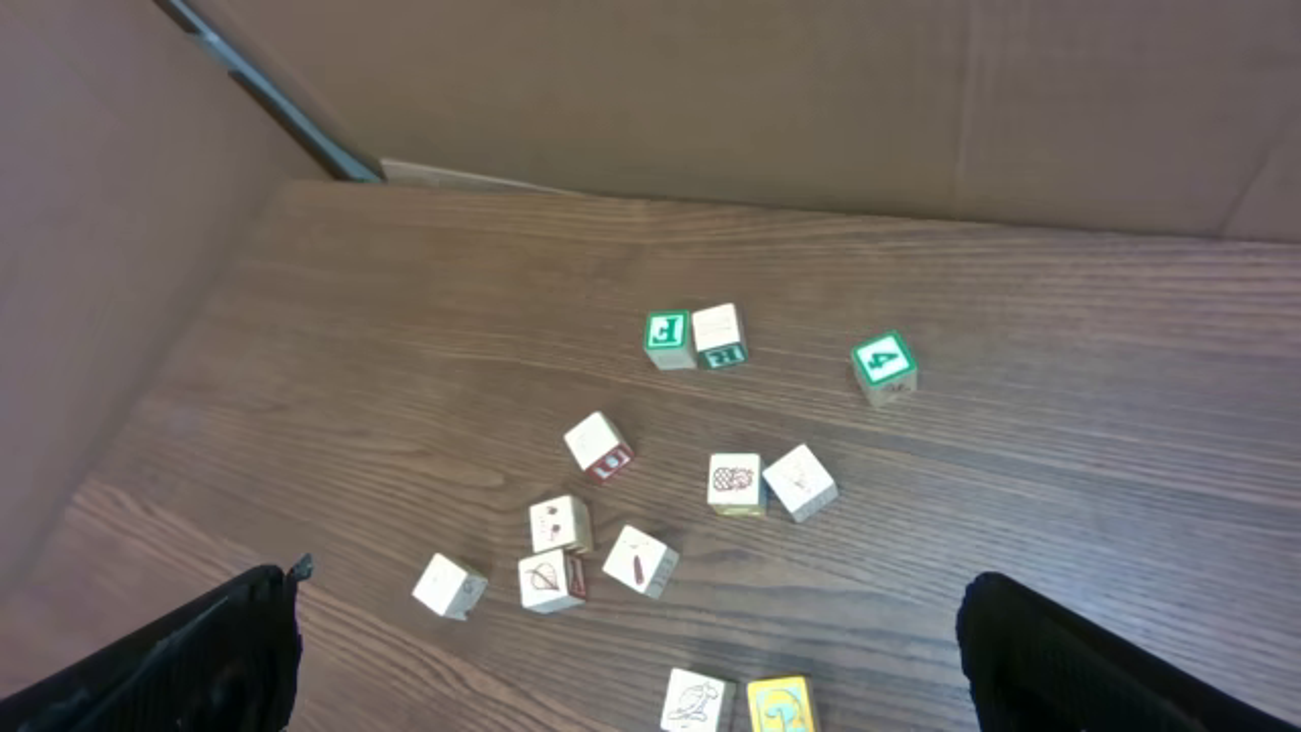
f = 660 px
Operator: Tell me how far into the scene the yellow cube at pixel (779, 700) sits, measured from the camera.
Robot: around 32.9 cm
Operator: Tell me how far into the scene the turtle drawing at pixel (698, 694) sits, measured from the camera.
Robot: around 34.3 cm
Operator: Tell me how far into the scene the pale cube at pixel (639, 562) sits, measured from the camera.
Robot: around 38.7 cm
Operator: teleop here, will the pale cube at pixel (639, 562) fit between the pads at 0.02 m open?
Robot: no
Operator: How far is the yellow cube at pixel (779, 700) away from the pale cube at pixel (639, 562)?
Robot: around 10.5 cm
